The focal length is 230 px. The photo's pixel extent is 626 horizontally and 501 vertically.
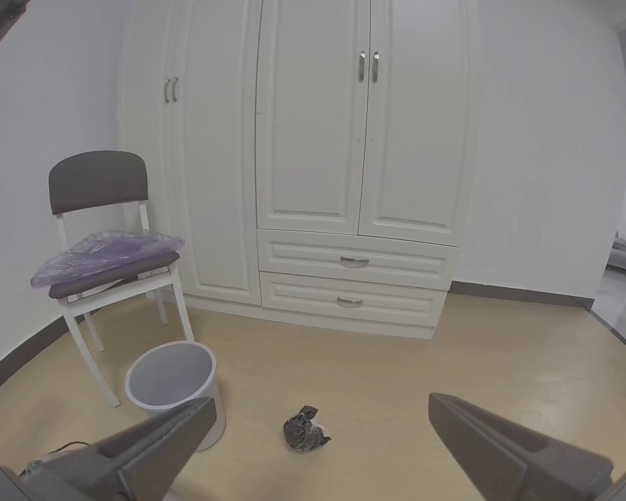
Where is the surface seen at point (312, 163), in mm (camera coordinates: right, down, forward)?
(-3, -312, 829)

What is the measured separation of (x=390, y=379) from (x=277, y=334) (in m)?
0.515

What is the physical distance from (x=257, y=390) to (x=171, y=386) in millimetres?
276

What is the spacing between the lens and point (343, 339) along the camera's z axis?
3.136ft

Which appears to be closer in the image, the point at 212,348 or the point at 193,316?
the point at 212,348

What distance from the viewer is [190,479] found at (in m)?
0.366

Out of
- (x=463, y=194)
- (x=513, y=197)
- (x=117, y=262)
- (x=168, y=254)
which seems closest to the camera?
(x=117, y=262)

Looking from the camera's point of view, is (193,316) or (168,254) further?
(193,316)

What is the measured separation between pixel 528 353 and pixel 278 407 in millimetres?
1172

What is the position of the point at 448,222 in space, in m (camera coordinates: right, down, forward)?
(0.495, -0.115, 0.789)

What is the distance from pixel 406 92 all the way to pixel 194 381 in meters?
1.137

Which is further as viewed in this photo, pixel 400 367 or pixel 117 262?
pixel 400 367

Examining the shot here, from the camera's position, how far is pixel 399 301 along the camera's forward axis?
91.1cm

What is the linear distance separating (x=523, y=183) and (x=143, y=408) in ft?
6.474

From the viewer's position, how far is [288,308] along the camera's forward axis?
102.4 cm

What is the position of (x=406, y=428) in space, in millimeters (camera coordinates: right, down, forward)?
(277, 513, 534)

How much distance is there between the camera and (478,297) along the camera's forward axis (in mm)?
1366

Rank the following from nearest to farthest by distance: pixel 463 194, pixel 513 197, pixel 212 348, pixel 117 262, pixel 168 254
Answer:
pixel 117 262
pixel 168 254
pixel 463 194
pixel 212 348
pixel 513 197

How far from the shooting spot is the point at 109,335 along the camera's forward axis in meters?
0.859

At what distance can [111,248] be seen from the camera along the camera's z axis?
60.1 centimetres

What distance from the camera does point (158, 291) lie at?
999 millimetres

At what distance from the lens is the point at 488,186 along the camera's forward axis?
47.23 inches

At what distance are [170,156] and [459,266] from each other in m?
1.715
